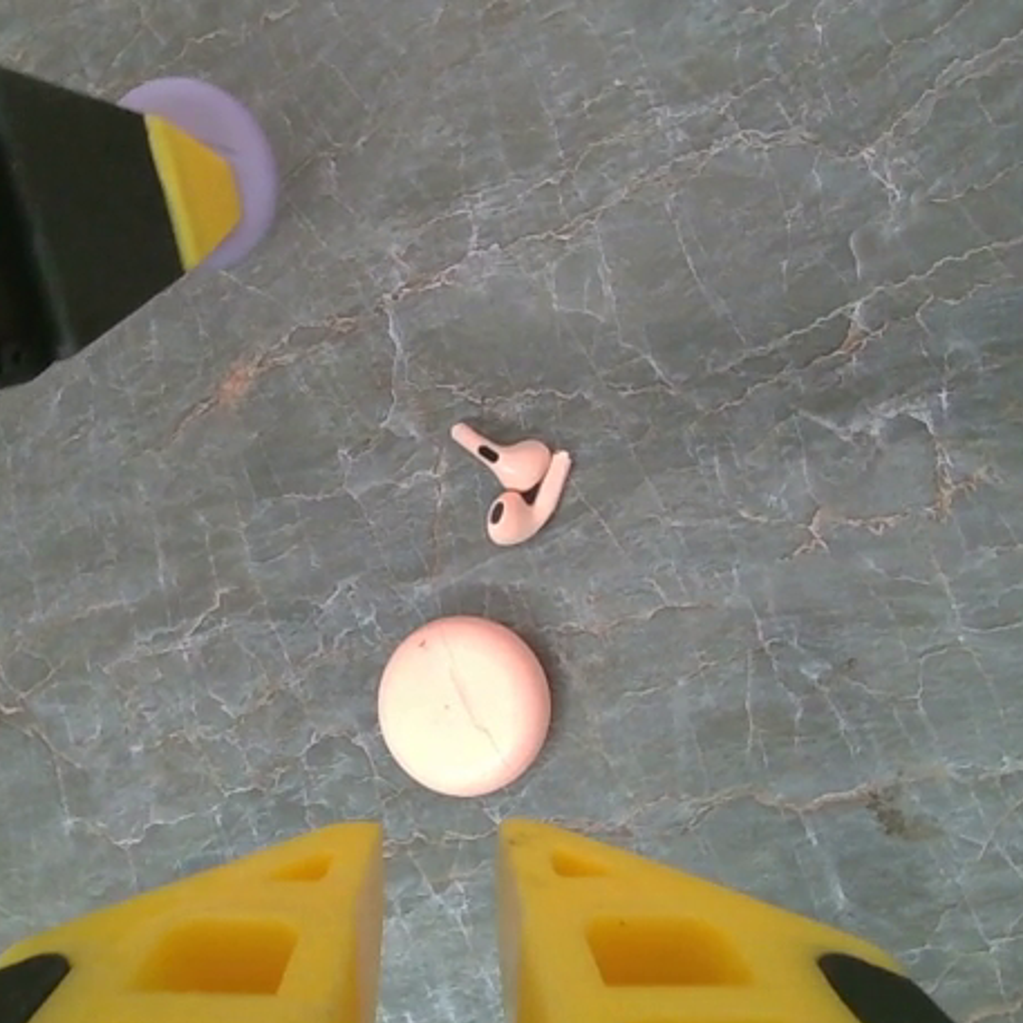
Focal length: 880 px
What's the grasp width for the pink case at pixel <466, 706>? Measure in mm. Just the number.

49

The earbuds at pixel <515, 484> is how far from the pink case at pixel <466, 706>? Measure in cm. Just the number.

6.4

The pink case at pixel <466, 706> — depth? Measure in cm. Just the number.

23.6

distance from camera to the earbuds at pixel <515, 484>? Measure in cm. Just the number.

25.1

